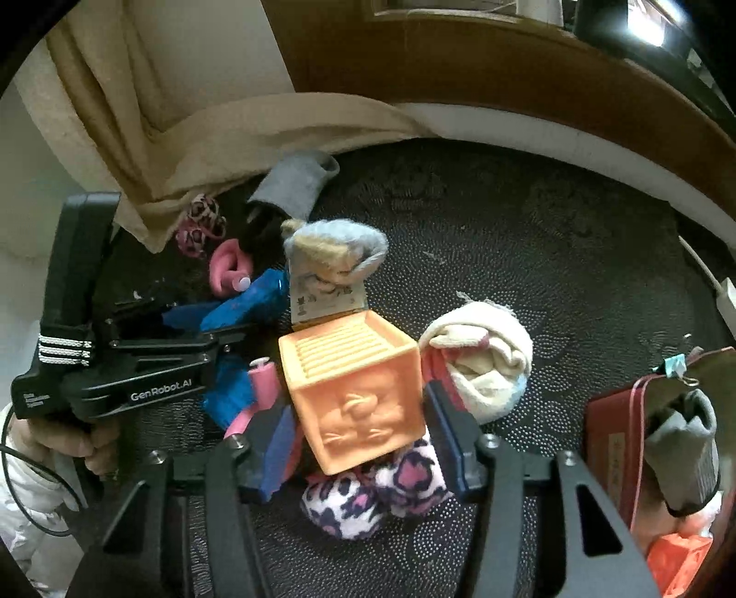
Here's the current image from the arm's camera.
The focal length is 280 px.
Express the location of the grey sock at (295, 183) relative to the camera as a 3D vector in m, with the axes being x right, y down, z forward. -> (-0.057, -0.111, 0.217)
